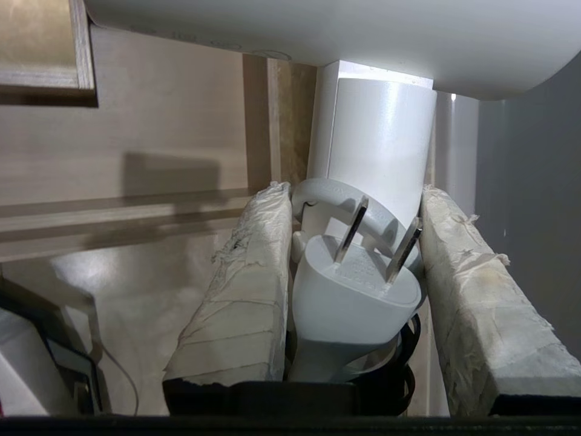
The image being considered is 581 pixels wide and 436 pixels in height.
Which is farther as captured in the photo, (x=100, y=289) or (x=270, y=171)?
(x=100, y=289)

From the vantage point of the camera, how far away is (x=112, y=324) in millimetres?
932

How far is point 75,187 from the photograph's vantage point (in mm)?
642

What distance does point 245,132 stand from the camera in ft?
2.44

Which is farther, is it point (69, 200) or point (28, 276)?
point (28, 276)

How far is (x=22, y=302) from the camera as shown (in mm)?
731

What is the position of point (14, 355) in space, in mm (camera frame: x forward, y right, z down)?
(664, -444, 223)

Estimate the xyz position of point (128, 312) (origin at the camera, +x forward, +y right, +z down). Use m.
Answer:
(0.944, -0.376, 0.220)

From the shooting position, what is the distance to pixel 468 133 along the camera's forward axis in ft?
1.78

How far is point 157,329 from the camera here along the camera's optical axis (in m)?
0.98

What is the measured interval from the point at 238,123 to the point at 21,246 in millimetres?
404

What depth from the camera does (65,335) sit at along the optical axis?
2.733 feet

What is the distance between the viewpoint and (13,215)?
0.53 meters

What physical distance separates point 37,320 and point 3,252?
317 mm

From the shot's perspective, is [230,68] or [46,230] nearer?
[46,230]

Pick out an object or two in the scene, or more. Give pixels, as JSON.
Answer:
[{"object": "plug", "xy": [356, 284]}]

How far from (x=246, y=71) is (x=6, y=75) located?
35.2cm

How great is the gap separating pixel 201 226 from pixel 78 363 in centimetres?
41.7
